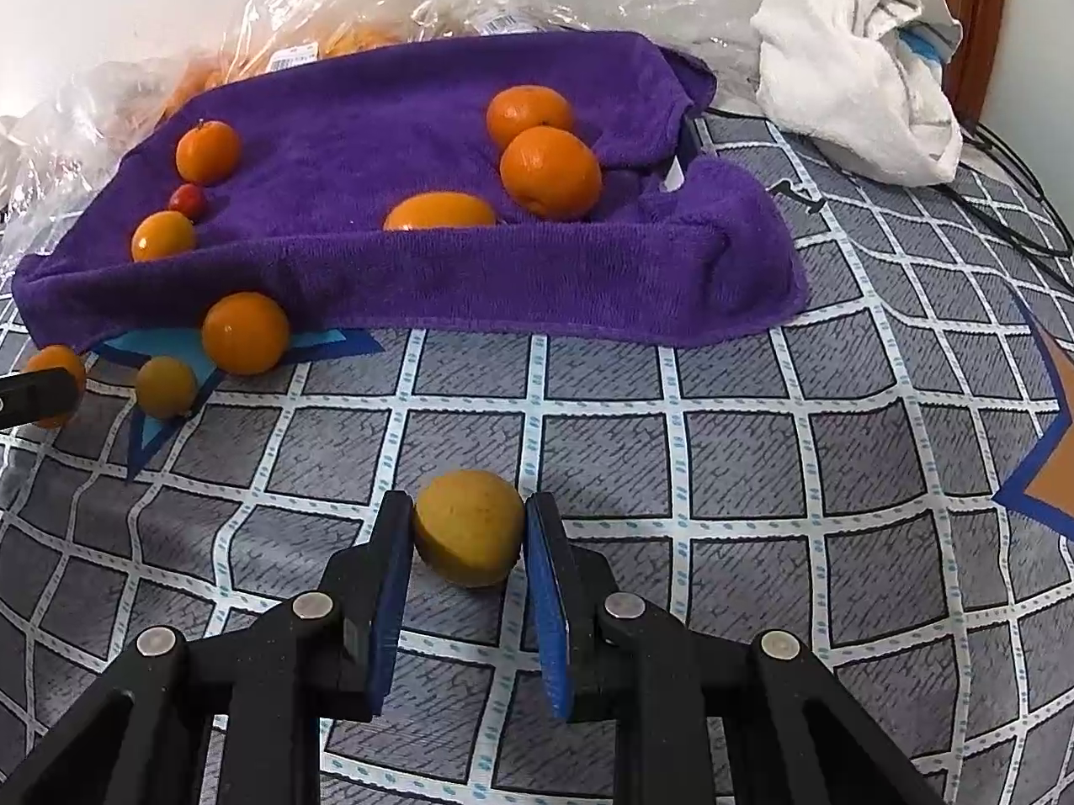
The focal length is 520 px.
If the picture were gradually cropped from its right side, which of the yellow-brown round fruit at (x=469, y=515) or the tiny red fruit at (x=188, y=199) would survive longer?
the tiny red fruit

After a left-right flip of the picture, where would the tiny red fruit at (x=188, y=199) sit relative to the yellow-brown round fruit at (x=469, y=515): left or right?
right

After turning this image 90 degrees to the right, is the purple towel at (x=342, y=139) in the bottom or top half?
top

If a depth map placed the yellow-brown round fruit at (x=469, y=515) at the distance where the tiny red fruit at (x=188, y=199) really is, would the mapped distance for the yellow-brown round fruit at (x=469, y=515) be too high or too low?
too high

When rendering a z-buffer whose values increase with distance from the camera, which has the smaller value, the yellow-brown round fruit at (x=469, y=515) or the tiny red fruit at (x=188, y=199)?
the yellow-brown round fruit

